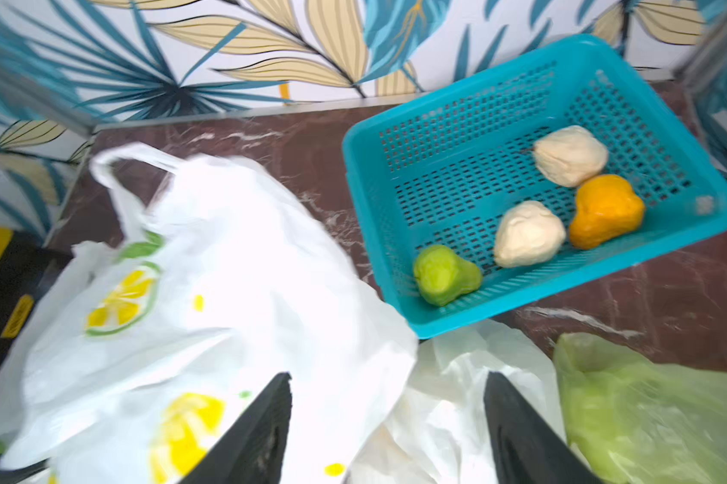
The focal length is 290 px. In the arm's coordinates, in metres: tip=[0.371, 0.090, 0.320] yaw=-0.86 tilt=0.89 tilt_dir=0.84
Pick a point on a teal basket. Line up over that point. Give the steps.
Teal basket: pixel (650, 254)
Spot straight below the gripper: (426, 367)
Error right in the image ≈ 0.220 m
Error up in the image ≈ 0.094 m
Image right, in the arm's axes = (cos(yaw), sin(yaw)) = (cos(-0.86), sin(-0.86)) = (0.652, -0.758)
Image up, in the arm's axes = (-sin(yaw), cos(yaw)) = (0.758, 0.652)
Move = error right × image right + error up × image up = 0.220 × (0.652, -0.758) + 0.094 × (0.758, 0.652) = (0.215, -0.105) m
New position = tip + move = (0.371, 0.090) + (0.215, -0.105) = (0.586, -0.015) m
Length of the move = √(0.215² + (-0.105)²) = 0.239 m
Lined up already (within 0.02 m)? 0.239 ≥ 0.02, so no
